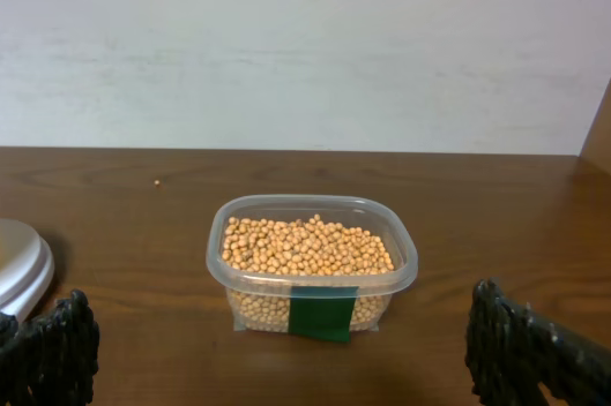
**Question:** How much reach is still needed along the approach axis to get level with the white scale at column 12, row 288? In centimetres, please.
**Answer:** around 15.8 cm

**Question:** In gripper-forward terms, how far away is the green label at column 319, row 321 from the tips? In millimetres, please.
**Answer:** around 144 mm

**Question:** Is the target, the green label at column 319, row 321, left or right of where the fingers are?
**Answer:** right

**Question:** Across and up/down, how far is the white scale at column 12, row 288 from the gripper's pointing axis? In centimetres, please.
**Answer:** left: 20.3 cm and down: 11.3 cm

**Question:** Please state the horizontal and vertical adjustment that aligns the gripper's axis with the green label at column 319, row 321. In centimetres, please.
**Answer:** right: 3.3 cm and down: 13.0 cm

